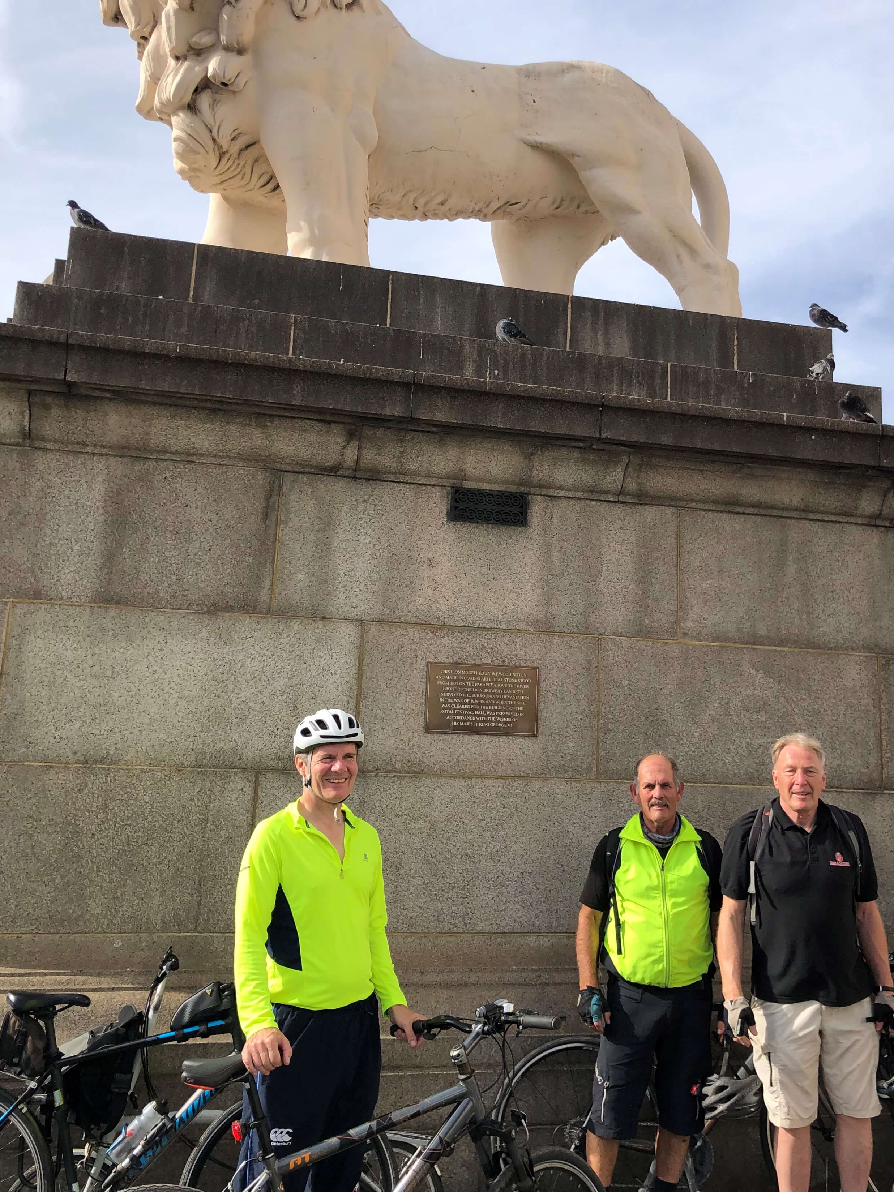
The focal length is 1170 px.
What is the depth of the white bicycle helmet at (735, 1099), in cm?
549.6
